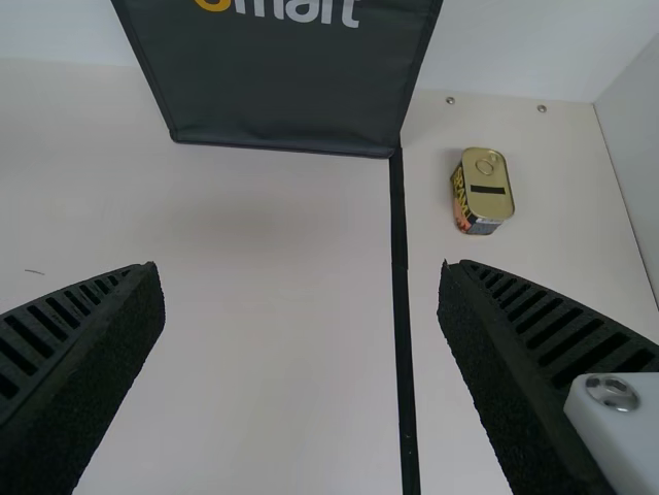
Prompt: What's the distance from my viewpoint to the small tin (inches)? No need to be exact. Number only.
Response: 18

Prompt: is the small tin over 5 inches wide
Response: no

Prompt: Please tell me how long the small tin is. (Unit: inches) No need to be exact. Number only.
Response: 4

